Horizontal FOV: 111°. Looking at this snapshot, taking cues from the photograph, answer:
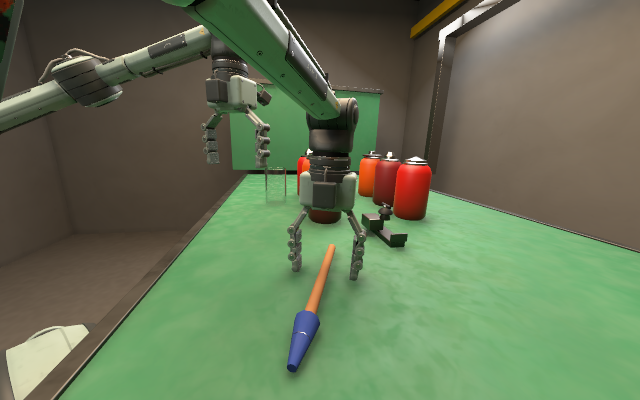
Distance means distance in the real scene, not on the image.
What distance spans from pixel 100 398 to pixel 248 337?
124 mm

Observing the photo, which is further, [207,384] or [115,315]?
[115,315]

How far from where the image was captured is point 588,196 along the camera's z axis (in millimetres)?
1177

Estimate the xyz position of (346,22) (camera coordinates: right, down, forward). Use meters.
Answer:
(0.285, -1.908, 2.408)

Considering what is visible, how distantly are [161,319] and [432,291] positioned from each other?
1.240 feet

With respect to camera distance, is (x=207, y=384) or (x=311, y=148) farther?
(x=311, y=148)

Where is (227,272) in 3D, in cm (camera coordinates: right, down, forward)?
(-15.8, 12.3, 38.2)

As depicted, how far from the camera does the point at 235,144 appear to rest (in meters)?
1.812

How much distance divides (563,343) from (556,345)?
0.46 inches

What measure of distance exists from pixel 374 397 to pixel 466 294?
231 millimetres

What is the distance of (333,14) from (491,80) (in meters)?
1.703

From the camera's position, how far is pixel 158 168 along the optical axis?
2382 millimetres

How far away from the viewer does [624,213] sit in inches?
41.61

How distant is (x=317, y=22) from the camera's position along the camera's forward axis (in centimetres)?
235.4

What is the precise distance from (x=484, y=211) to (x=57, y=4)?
3.528 metres

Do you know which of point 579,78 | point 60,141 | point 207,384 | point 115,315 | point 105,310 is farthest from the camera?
point 60,141

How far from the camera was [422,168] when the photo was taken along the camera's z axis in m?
0.651

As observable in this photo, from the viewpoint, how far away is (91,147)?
2.222 m

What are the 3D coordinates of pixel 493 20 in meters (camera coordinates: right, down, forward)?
(1.290, -1.334, 1.666)

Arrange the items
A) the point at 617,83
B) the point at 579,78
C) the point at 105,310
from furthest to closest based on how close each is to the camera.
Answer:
1. the point at 105,310
2. the point at 579,78
3. the point at 617,83

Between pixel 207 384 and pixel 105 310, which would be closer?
pixel 207 384

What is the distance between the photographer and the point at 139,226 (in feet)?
8.135

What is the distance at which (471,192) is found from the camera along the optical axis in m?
1.874
